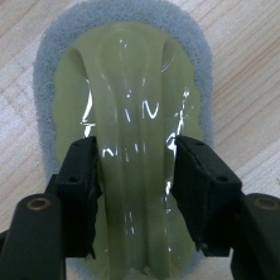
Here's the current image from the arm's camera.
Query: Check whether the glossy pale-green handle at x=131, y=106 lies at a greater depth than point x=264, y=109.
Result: No.
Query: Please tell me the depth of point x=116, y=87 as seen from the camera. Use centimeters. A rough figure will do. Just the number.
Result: 9
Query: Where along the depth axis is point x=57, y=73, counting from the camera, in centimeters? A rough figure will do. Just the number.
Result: 11
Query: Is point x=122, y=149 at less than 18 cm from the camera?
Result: Yes.
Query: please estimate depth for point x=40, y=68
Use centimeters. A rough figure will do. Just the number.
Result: 14
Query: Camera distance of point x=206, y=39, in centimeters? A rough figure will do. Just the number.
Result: 14
